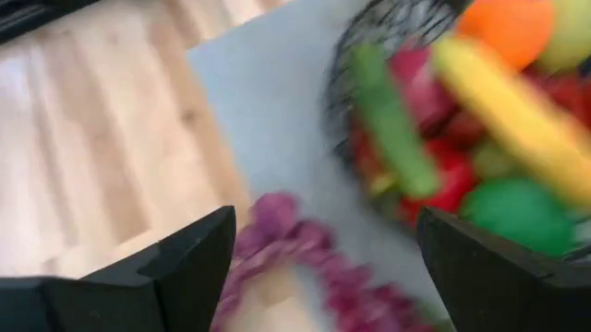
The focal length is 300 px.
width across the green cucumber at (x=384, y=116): 1.5 inches
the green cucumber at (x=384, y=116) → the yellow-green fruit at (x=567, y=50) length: 6.5 inches
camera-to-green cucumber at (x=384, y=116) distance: 10.6 inches
